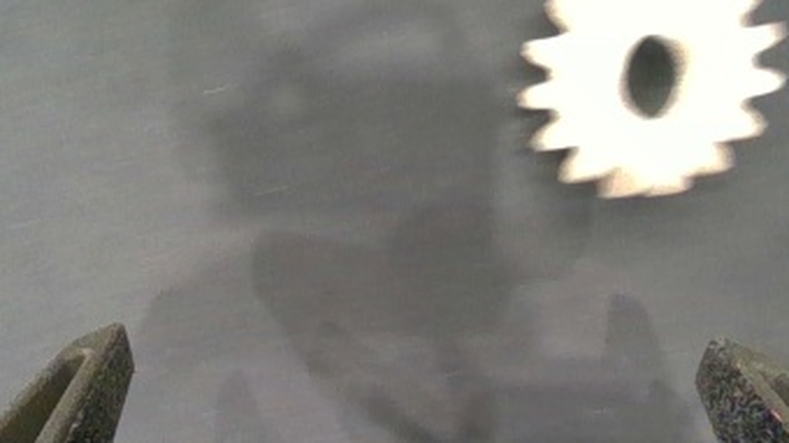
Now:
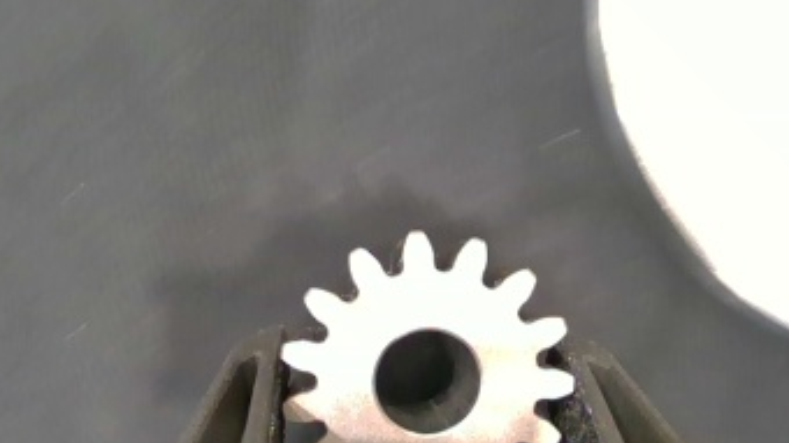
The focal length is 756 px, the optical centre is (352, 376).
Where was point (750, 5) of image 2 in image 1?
out of view
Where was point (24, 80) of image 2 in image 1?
out of view
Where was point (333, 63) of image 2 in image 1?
out of view
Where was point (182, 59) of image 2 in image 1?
out of view
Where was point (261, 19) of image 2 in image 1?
out of view
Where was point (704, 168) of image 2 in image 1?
out of view
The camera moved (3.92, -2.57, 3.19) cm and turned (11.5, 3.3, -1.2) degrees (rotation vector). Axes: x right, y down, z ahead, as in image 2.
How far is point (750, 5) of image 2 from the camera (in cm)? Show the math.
In image 1: out of view, so can't triangulate
Depth ≈ 12.8 cm
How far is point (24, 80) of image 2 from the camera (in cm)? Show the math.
In image 1: out of view, so can't triangulate
Depth ≈ 12.6 cm
